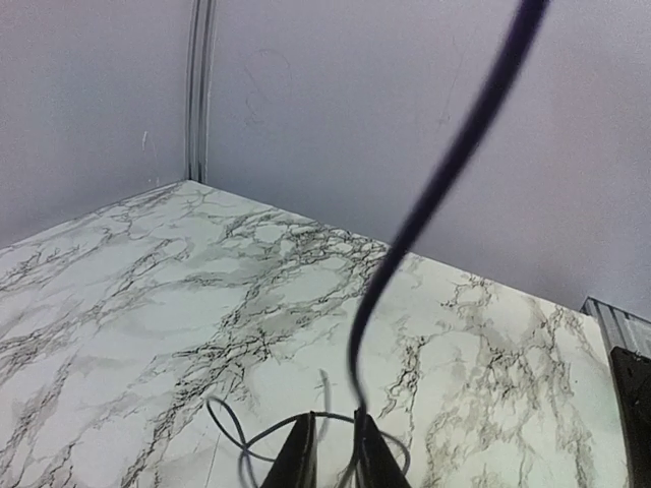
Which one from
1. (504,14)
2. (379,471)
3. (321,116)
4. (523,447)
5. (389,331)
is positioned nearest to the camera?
(379,471)

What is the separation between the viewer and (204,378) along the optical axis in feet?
0.740

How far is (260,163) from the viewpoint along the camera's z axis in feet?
1.900

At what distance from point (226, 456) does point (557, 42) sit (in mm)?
524

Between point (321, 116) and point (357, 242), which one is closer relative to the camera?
point (357, 242)

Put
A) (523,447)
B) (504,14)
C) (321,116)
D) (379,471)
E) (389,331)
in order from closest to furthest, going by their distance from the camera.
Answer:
(379,471) < (523,447) < (389,331) < (504,14) < (321,116)

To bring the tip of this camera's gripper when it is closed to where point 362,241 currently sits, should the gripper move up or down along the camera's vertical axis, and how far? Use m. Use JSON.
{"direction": "up", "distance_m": 0.066}

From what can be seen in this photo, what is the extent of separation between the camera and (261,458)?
17.8cm

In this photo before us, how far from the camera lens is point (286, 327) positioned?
0.289 m

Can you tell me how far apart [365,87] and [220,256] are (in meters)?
0.302

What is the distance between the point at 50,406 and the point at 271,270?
0.253 meters

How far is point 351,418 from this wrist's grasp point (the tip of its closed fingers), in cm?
13.6

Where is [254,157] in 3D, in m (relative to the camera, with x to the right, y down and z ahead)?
(-0.136, -0.165, 0.580)

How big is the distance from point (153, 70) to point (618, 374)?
773 millimetres

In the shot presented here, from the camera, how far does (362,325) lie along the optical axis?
30.2 cm

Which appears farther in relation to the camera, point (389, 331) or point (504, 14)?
point (504, 14)

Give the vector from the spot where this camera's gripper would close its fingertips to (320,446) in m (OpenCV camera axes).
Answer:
(-0.008, 0.070, 0.099)

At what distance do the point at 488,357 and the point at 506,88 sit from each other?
318 millimetres

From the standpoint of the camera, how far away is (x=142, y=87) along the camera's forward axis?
47.2 centimetres

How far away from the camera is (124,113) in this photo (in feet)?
1.512

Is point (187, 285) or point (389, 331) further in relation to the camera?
point (187, 285)

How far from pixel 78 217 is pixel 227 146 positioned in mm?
298

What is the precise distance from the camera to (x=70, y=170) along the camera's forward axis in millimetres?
407

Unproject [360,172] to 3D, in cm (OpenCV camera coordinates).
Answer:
(4.3, -11.6, 49.9)

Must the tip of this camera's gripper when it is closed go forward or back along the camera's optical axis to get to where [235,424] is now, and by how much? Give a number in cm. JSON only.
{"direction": "forward", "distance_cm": 10.4}

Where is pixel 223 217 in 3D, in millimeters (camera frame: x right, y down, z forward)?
(-154, -48, 471)

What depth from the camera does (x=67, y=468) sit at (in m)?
0.136
